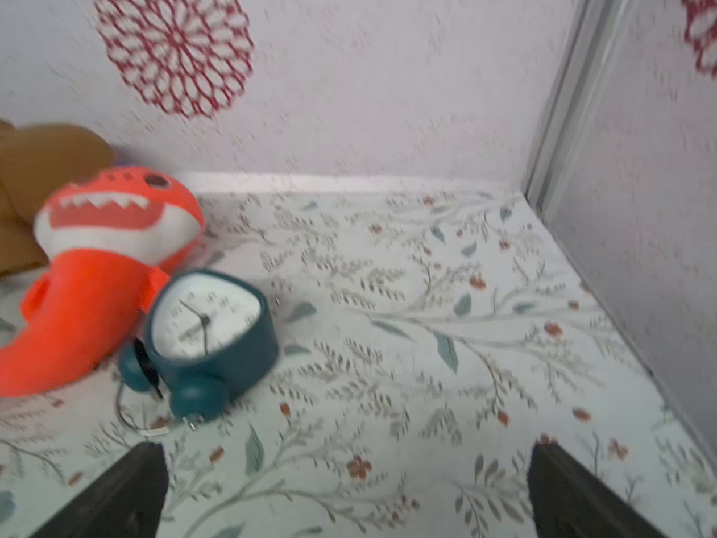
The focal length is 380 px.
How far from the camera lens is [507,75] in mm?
469

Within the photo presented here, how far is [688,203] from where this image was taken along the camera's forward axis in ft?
1.113

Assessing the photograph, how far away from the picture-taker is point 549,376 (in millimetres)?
316

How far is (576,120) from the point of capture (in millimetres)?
479

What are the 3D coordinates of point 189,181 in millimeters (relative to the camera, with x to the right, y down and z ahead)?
(-235, -115, 519)

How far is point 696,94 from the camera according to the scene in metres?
0.330

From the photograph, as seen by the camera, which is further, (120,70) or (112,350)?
(120,70)

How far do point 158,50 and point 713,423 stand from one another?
2.089 feet

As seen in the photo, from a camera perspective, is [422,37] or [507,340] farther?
[422,37]

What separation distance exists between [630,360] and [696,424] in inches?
2.80

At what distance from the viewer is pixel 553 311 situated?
367mm

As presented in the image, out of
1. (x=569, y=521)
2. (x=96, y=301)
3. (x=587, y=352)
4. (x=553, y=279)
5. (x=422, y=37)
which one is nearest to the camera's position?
(x=569, y=521)

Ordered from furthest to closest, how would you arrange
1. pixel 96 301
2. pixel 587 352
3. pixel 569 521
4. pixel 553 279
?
1. pixel 553 279
2. pixel 587 352
3. pixel 96 301
4. pixel 569 521

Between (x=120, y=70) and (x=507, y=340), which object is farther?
(x=120, y=70)

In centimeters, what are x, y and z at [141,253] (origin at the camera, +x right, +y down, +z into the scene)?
(-17.8, -1.3, 30.7)

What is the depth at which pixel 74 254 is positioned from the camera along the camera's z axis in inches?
11.46

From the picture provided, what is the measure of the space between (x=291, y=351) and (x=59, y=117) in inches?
17.11

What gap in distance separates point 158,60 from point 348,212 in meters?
0.283

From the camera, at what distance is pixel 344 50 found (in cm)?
44.1

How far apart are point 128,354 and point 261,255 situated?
17.2cm

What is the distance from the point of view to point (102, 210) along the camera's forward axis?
0.303 meters

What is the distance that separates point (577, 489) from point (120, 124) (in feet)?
1.888

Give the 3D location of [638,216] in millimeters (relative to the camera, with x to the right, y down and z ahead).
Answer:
(285, -51, 395)
